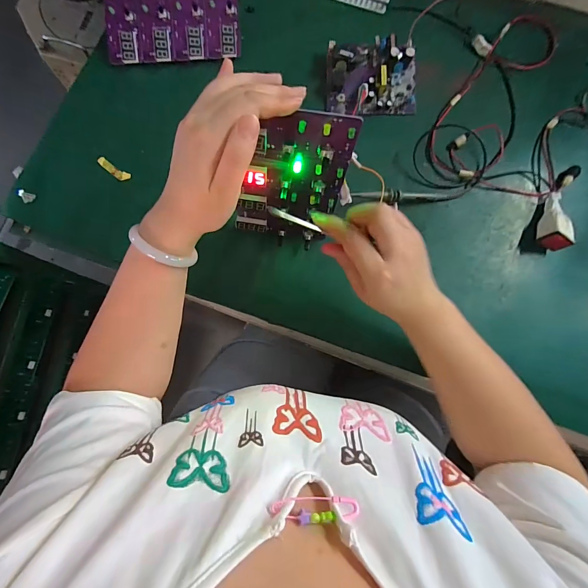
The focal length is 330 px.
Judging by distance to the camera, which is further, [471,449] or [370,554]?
[471,449]

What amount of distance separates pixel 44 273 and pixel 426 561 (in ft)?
2.327

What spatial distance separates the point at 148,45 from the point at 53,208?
266mm

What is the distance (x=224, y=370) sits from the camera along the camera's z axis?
1.855 ft

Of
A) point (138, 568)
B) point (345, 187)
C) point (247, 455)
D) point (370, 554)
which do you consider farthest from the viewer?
point (345, 187)

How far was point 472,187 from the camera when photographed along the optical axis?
0.451 meters

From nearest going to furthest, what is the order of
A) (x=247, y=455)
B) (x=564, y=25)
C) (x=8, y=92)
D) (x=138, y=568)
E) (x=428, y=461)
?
(x=138, y=568) → (x=247, y=455) → (x=428, y=461) → (x=564, y=25) → (x=8, y=92)

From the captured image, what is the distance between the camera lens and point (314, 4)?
49.5 cm

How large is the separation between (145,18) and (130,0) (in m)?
0.030

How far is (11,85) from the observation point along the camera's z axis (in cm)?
148.5

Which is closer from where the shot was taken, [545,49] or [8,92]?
[545,49]

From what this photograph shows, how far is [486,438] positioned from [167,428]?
306mm

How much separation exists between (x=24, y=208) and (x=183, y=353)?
0.720 metres

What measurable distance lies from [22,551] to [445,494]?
0.891 ft

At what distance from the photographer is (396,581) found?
0.199 metres

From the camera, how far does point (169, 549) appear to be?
0.182 m

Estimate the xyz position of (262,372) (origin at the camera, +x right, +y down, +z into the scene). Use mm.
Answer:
(-58, 132, 572)

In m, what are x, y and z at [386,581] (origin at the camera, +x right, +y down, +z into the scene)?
(0.051, 0.162, 0.199)

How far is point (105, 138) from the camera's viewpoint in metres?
0.440

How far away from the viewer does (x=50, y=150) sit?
16.54 inches

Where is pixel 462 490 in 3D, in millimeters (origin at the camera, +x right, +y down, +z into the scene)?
(127, 149, 271)

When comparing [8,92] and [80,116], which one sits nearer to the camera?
[80,116]

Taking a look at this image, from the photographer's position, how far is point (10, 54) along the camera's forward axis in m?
1.435
